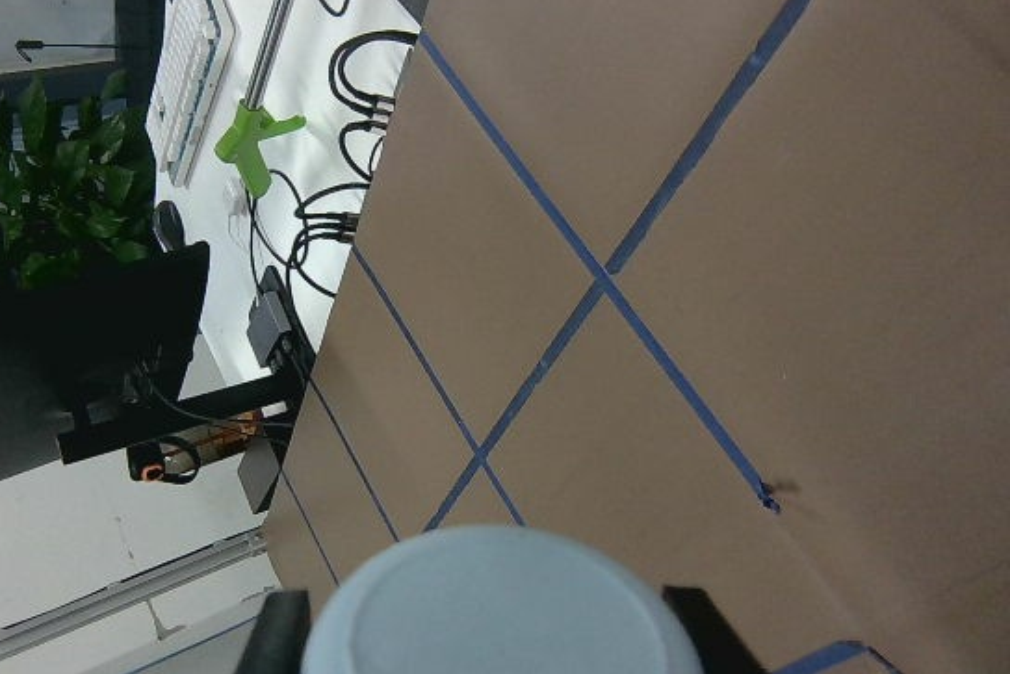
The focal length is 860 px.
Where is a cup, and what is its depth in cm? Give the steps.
Pixel: (500, 656)
Edges: (305, 645), (693, 645)
Span in the image = 693 - 305 = 388 px
Actual span ~ 5.6 cm
Distance = focal length * actual span / span in the image = 860 * 5.6 / 388 = 12.4 cm
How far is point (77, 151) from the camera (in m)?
2.764
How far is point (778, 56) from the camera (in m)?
0.397
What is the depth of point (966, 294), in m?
0.354
